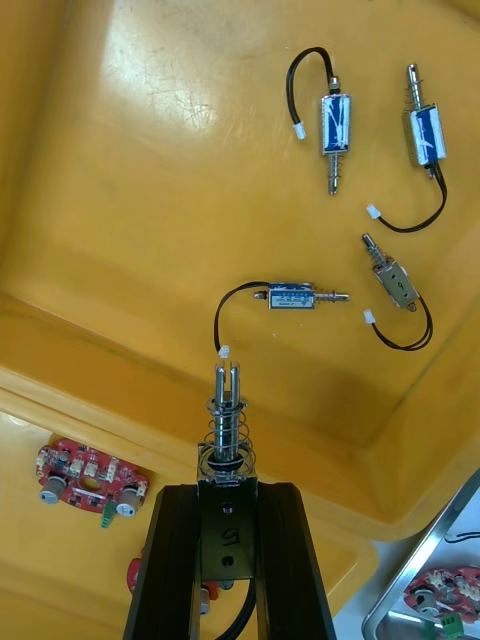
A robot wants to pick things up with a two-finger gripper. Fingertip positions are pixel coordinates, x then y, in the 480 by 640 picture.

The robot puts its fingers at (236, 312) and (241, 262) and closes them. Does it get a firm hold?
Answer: No

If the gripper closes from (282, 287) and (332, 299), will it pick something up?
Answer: No

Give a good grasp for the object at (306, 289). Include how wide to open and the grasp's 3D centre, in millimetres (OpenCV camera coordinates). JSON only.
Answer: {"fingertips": [[306, 317], [307, 266]], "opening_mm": 36, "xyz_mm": [50, -12, 260]}

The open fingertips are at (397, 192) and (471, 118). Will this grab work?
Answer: Yes

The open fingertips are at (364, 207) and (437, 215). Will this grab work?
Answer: No

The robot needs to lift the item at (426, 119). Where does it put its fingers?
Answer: [[389, 155], [456, 133]]

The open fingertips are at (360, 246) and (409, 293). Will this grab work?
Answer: No

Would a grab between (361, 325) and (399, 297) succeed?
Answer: No

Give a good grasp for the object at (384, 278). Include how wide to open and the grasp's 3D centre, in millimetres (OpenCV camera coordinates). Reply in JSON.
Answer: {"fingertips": [[362, 288], [413, 254]], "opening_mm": 37, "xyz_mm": [101, -25, 252]}

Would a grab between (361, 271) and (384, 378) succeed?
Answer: No

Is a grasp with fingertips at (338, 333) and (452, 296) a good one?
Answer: Yes

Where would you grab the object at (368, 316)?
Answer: [[366, 347], [439, 291]]

